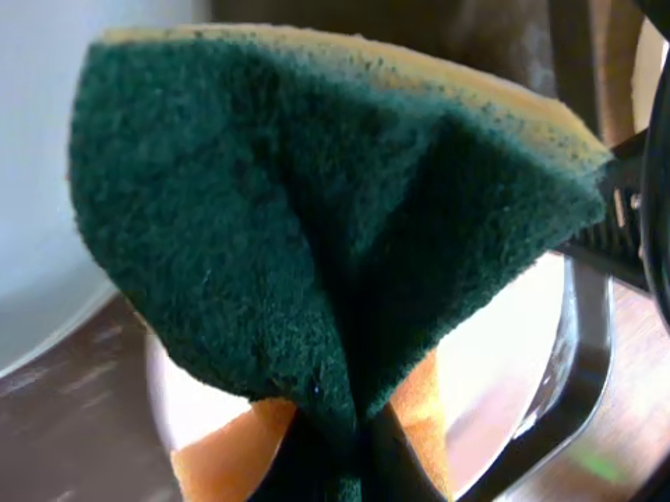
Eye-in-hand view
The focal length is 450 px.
The spot at pixel (31, 186) appears at a camera distance of 0.121m.
Seen from the camera, the spot at pixel (420, 32) lies at a depth of 0.183m.
The spot at pixel (492, 363) has a depth from the camera of 0.225m.
The segment joining the spot at pixel (420, 32) and the spot at pixel (462, 389) has a length of 0.162m.
Between the spot at pixel (546, 367) and the spot at pixel (24, 159), the greater distance from the camera belongs to the spot at pixel (546, 367).
